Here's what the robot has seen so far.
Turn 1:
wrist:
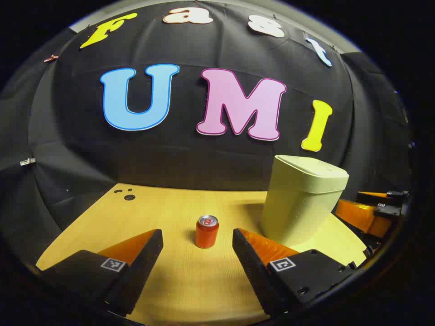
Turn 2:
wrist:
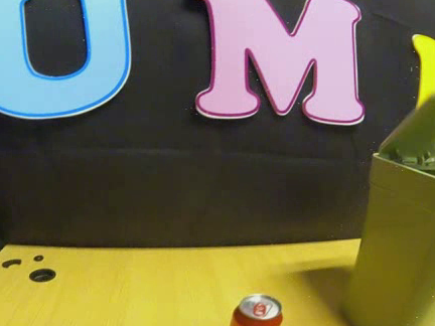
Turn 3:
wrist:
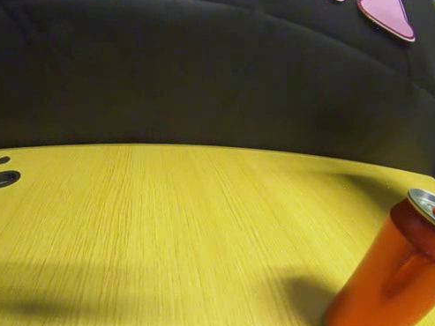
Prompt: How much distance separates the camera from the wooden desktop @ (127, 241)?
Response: ~8.3 in

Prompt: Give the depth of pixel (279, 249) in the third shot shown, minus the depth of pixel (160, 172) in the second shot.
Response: -14.0 in

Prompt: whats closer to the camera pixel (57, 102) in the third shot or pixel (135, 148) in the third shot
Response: pixel (57, 102) in the third shot

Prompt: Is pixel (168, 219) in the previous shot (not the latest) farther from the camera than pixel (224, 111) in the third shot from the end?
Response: yes

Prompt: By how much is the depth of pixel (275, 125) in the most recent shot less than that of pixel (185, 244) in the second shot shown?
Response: 8.5 in

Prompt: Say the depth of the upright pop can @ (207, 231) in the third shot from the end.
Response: ~13.0 in

